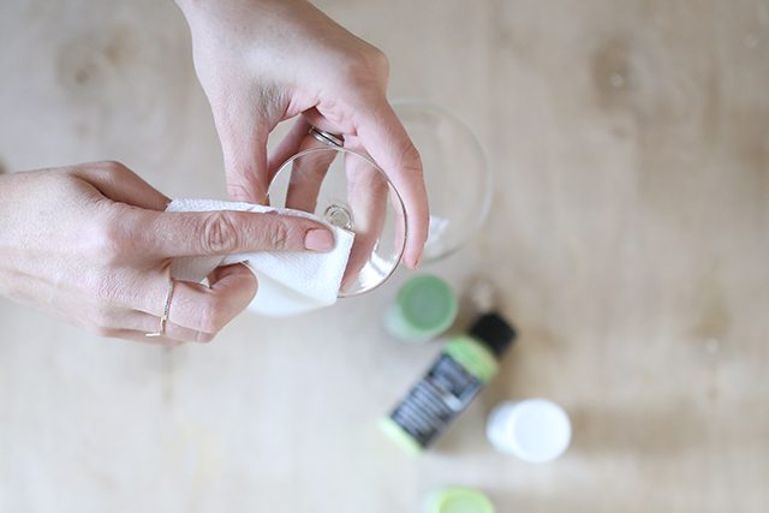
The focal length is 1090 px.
- How far is the white paper towel from me, looking through this camera?
- about 53 centimetres
- How far is the wine glass at pixel (346,206) from me, looking through this camera?
- about 55 centimetres
- How far is the clear glass at pixel (448,176) from me, looking through this camera?
- about 66 centimetres
- How far is the white plastic lid at pixel (530,429) from me, looking through this camera?
- about 63 centimetres
- How far is the small green container at pixel (421,310) from me, looking through this camera?
- about 65 centimetres
- How far is the paint bottle at pixel (449,383) from me, looking through this camera?
- about 65 centimetres
